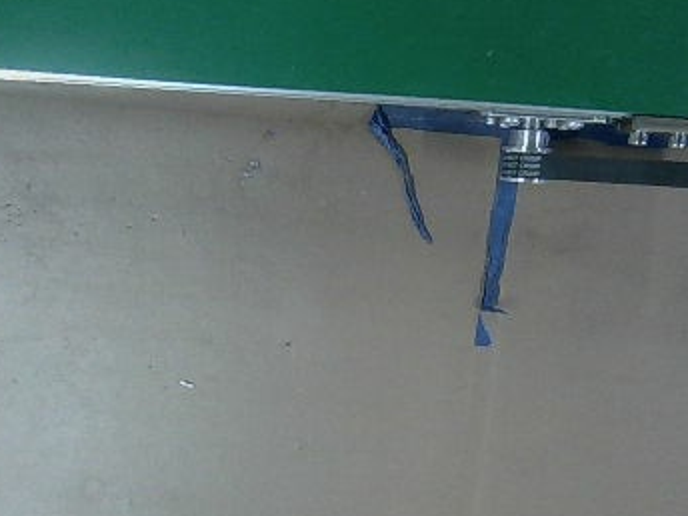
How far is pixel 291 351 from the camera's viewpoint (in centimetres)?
44.2

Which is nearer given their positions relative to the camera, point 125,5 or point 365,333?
point 125,5

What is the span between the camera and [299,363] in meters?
0.443

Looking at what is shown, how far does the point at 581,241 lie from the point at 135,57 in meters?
0.213

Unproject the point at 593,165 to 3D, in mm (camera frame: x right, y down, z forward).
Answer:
(100, -37, 379)

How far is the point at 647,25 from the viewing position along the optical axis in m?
0.355

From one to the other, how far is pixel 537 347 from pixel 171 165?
0.191m

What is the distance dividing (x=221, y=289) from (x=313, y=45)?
134mm

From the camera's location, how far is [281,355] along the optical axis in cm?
44.3

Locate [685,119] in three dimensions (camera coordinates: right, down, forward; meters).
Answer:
(0.127, -0.052, 0.355)

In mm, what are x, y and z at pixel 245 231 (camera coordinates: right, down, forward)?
(-46, -13, 438)

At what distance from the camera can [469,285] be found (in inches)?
17.19

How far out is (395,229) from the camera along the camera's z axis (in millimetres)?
435

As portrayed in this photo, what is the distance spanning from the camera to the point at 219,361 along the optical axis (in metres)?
0.444

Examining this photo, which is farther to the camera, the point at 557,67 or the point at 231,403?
the point at 231,403

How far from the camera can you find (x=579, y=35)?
1.167 feet

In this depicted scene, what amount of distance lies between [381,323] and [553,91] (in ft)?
0.454

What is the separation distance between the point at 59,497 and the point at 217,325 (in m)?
0.119

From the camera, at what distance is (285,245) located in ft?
1.437

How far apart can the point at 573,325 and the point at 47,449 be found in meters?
0.262
